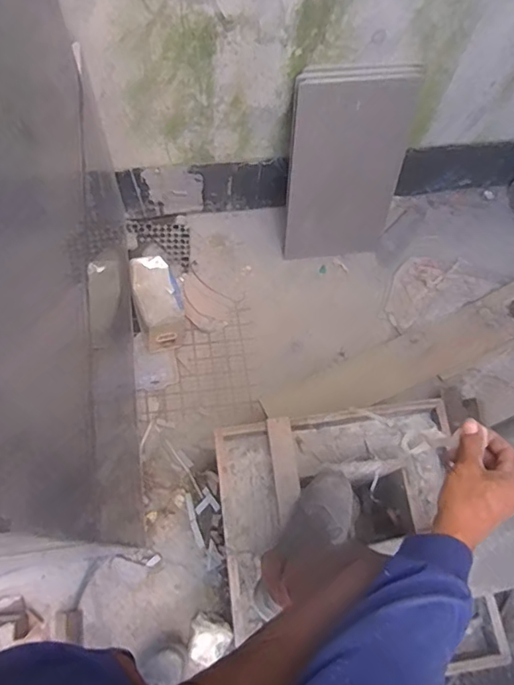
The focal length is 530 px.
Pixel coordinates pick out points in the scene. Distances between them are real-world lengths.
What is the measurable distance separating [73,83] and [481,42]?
1.00 meters

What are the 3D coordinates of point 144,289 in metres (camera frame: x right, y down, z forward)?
(-0.326, -0.152, 1.517)

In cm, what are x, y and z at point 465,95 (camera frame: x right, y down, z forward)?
(57.4, -68.0, 145.1)

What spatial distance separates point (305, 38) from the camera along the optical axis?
48.44 inches

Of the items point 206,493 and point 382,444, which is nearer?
point 382,444

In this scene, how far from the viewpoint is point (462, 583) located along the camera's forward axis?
1.634 ft

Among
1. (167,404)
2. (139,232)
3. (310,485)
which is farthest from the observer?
(139,232)

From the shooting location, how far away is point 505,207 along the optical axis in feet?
6.01

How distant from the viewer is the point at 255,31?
3.911 ft

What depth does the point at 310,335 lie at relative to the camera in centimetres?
163.8

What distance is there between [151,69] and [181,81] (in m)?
0.09

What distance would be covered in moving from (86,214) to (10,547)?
966 millimetres

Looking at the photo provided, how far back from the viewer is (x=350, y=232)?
5.475ft

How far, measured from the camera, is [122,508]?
56.01 inches

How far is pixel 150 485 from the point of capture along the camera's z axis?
1442mm

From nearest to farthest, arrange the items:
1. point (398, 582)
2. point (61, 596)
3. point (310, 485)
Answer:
point (398, 582), point (310, 485), point (61, 596)

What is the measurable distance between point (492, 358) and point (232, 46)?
1.16 meters

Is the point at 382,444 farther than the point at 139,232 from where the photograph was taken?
No

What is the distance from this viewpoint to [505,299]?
1716 millimetres

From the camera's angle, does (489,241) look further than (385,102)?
Yes

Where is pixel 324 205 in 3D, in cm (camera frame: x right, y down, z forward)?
(20.2, -41.1, 158.0)

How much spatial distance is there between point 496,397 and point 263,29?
1.19m

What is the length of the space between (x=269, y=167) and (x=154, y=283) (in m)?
0.51
